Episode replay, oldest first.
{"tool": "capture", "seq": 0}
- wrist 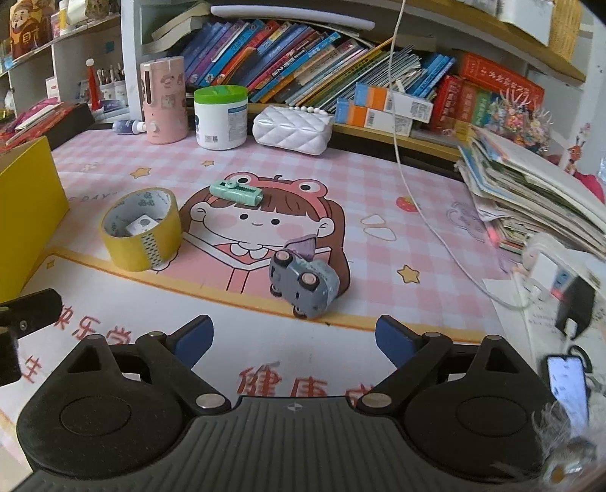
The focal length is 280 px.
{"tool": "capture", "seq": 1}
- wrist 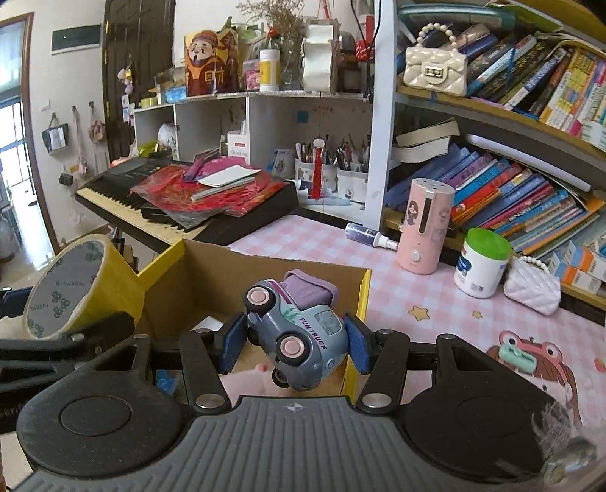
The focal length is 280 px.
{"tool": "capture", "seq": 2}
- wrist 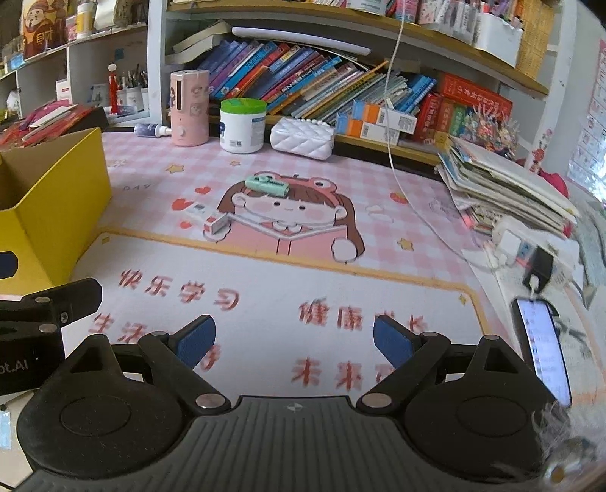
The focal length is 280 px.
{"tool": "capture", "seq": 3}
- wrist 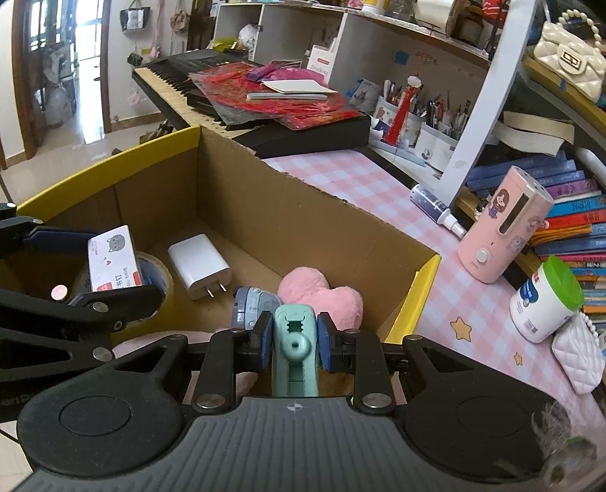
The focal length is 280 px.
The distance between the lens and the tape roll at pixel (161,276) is 8.3 inches.
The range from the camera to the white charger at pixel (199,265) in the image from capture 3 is 9.5 inches.
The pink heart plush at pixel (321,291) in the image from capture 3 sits 8.7 inches from the camera.
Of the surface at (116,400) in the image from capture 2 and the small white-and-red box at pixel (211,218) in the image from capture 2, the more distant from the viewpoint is the small white-and-red box at pixel (211,218) in the image from capture 2.
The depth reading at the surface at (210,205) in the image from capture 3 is 11.3 inches.
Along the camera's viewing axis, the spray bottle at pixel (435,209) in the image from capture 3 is 16.5 inches out.
